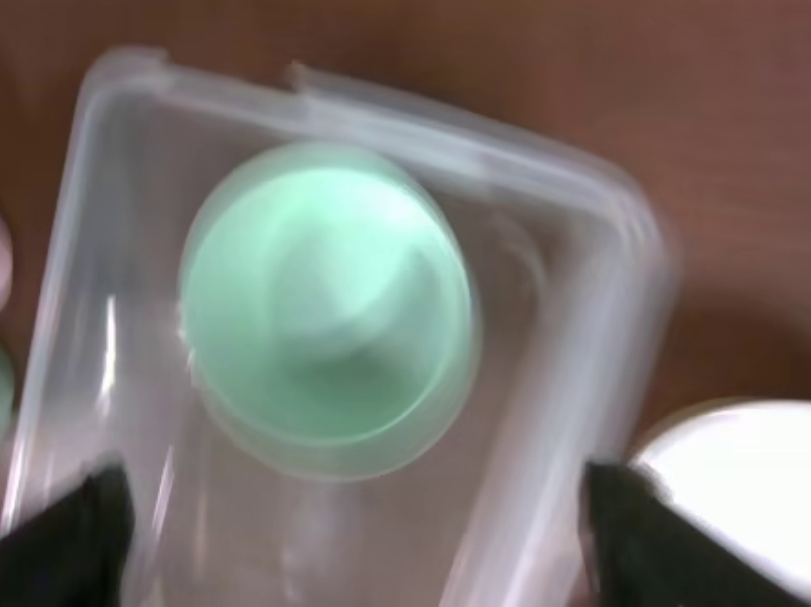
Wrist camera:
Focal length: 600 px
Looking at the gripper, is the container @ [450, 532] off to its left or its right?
Right.
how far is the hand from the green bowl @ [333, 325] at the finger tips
170 millimetres.
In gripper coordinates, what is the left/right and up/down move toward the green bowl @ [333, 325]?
6 millimetres left, 59 millimetres down.
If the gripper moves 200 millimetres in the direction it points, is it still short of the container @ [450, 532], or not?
No.
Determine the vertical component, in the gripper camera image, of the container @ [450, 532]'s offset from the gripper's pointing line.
145 millimetres down.
